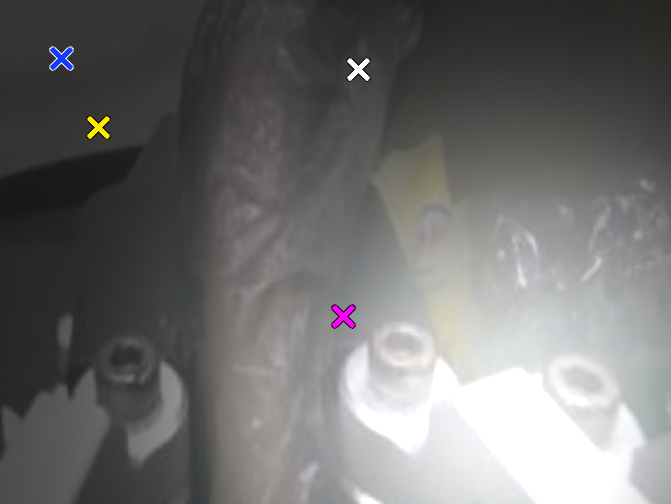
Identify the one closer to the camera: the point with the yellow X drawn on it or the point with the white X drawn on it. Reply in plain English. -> Should be the point with the white X drawn on it.
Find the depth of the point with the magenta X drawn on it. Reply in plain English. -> 11.3 centimeters.
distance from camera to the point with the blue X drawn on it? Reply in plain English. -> It's roughly 30.6 centimeters from the lens.
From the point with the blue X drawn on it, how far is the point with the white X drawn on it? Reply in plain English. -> Just about 22.1 centimeters.
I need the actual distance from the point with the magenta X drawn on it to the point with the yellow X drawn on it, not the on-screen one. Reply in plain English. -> Best guess: 25.9 centimeters.
